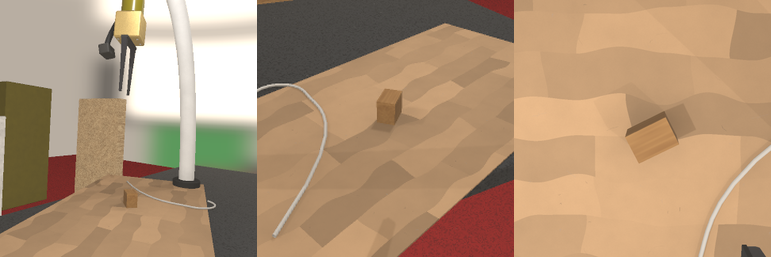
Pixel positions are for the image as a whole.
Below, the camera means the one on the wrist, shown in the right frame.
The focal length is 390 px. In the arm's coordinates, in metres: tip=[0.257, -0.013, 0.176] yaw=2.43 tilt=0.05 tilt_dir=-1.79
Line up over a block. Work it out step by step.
Block: pixel (651, 137)
Where the gripper would land: (637, 104)
Offset right in the image ~ 0.012 m
Offset up in the image ~ -0.023 m
Image right, in the arm's axes = (cos(yaw), sin(yaw)) = (cos(2.43), sin(2.43)) = (-0.757, 0.653)
Image up, in the arm's axes = (-sin(yaw), cos(yaw)) = (-0.653, -0.757)
Move = offset right * image right + offset up * image up = 0.012 * (-0.757, 0.653) + (-0.023) * (-0.653, -0.757) = (0.006, 0.025) m
Goal = tip + move = (0.257, -0.013) + (0.006, 0.025) = (0.263, 0.012) m
Distance to move = sqrt(0.006**2 + 0.025**2) = 0.026 m
Lined up before moving (within 0.02 m)? 0.026 >= 0.02, so no
